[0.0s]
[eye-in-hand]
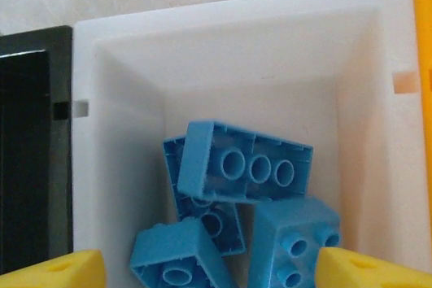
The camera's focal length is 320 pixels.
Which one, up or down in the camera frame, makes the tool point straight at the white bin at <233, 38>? To aim directly at the white bin at <233, 38>, the end effector must shift, in its own camera frame, up.
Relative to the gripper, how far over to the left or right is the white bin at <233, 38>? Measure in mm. The horizontal offset in the image from the tool tip to the white bin at <233, 38> is 9mm right.
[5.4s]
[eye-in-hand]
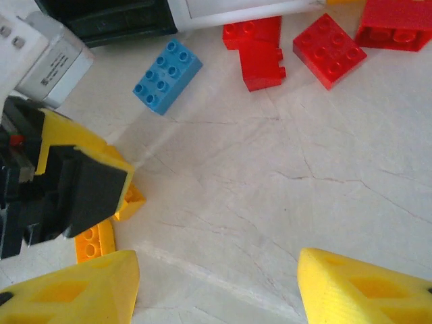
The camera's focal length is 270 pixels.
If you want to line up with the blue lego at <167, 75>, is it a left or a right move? In the photo, the blue lego at <167, 75> is found to the left of the gripper.
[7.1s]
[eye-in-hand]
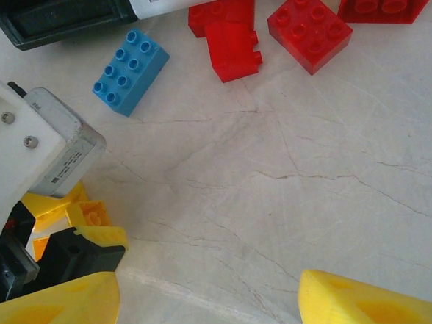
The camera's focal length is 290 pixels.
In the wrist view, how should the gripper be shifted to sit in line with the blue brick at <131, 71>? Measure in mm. In its own frame, the gripper should go toward the blue brick at <131, 71> by 60mm left and 47mm up.
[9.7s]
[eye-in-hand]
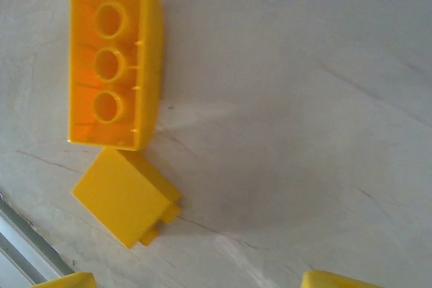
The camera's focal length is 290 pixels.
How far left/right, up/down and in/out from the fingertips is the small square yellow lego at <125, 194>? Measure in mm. The move that takes the tool tip to the small square yellow lego at <125, 194>, in its own frame, is 31mm left, 11mm up and 40mm forward.
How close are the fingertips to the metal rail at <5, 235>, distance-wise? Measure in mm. The Euclidean distance from the gripper fingertips to the metal rail at <5, 235> is 129mm.
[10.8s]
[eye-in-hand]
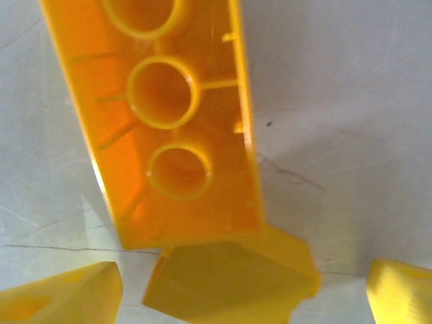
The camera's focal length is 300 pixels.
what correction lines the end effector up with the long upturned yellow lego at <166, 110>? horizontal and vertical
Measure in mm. To point right at the long upturned yellow lego at <166, 110>, I need to shift 16mm left and 55mm up.
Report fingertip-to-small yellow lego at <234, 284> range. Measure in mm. Measured at the fingertips, my distance to the small yellow lego at <234, 284> is 15mm.
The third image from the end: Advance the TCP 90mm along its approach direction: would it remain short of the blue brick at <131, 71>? Yep.
